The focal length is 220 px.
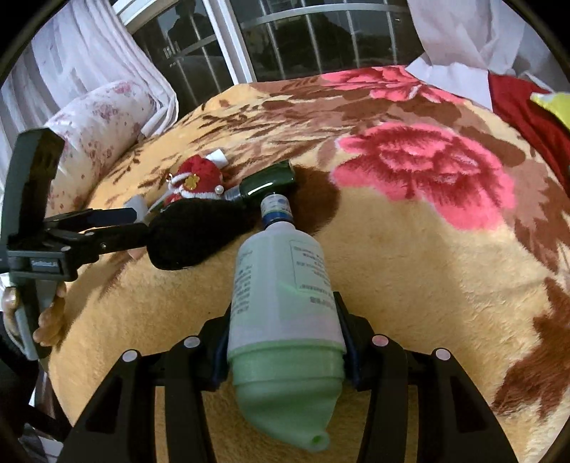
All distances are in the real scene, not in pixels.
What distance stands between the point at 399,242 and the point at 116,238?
0.636ft

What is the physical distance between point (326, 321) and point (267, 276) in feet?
0.10

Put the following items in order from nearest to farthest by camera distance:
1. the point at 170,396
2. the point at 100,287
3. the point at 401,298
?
the point at 170,396 → the point at 401,298 → the point at 100,287

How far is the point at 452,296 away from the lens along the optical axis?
0.10 m

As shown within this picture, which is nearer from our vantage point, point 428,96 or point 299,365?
point 299,365

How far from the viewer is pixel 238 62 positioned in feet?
1.26

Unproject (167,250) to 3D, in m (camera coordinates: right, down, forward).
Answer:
(-0.087, 0.003, 0.142)

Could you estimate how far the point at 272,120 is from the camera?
12.08 inches

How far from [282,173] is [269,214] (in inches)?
1.74

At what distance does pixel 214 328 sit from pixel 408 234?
5.23 inches

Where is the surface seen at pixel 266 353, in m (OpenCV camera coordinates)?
(-0.007, 0.036, 0.068)

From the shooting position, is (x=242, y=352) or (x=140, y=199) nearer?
(x=242, y=352)

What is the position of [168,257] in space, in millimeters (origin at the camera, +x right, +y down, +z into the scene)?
(-87, 8, 144)

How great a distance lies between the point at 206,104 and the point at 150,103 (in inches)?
9.09

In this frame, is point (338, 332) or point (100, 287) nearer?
point (338, 332)

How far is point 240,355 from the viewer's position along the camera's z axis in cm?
7.0

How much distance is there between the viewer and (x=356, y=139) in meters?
0.21

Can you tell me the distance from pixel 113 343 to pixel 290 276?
0.14 metres

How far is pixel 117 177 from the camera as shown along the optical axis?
1.183ft

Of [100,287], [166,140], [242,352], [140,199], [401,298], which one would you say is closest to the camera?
[242,352]

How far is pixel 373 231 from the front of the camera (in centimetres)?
14.5

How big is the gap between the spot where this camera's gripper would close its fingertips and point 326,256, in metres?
0.04

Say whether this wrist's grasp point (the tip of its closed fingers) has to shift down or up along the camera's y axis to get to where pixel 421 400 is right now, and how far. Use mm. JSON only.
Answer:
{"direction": "down", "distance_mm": 21}

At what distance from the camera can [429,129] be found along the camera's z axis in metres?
0.20

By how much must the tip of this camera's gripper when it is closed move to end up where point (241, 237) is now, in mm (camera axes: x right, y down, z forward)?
(-38, -44, 43)

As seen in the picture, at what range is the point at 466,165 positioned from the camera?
0.15 metres

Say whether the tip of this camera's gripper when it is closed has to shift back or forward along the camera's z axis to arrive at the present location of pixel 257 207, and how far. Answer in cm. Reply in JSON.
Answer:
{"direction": "forward", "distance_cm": 5.1}
